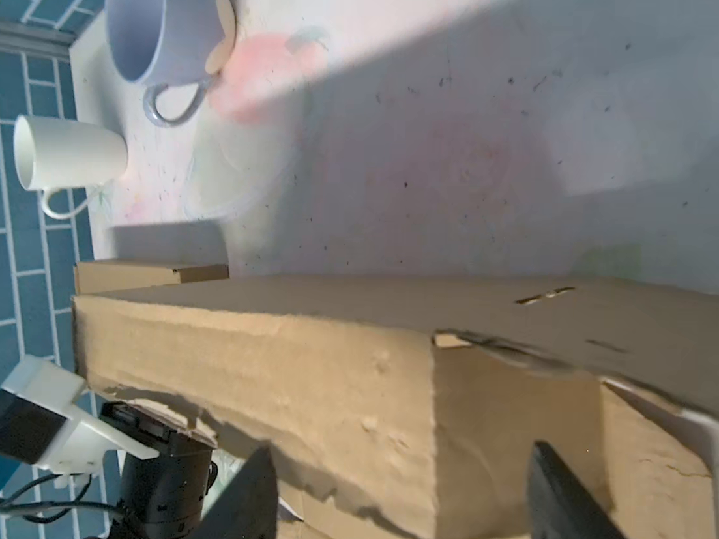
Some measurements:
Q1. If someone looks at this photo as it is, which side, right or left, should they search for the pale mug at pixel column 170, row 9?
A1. left

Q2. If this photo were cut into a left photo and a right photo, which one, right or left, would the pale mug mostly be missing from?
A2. right

